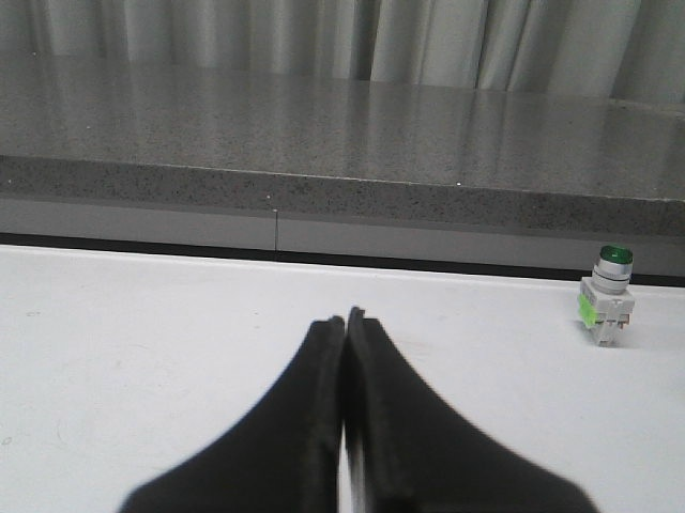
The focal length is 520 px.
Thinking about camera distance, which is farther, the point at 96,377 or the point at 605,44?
the point at 605,44

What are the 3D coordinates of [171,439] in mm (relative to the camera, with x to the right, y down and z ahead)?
(-106, 129, 328)

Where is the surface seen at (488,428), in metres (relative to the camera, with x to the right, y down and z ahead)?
(0.098, 0.132, 0.356)

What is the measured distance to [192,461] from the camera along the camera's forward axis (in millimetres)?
66

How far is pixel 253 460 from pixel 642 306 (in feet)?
1.715

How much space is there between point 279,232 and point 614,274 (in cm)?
30.6

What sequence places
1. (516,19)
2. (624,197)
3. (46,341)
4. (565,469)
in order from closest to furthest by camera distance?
(565,469) < (46,341) < (624,197) < (516,19)

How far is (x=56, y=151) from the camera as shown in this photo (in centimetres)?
52.0

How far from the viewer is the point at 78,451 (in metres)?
0.316

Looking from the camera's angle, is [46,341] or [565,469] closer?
[565,469]

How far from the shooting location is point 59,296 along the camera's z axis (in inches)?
18.26

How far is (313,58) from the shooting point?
1.041 meters

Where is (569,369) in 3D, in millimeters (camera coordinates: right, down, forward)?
(178, 107, 415)

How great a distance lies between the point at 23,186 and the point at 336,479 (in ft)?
1.779

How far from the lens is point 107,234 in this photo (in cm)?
54.1

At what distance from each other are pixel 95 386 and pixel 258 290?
0.545 feet

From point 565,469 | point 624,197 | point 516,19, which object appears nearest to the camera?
point 565,469

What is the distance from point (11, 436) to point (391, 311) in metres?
0.295

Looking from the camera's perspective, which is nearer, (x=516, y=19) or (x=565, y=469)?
(x=565, y=469)

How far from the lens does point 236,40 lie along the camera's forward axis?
1.024 meters

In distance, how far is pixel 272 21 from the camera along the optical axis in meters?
1.001

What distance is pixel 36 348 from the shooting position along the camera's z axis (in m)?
0.399

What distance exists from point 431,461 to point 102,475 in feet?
0.986
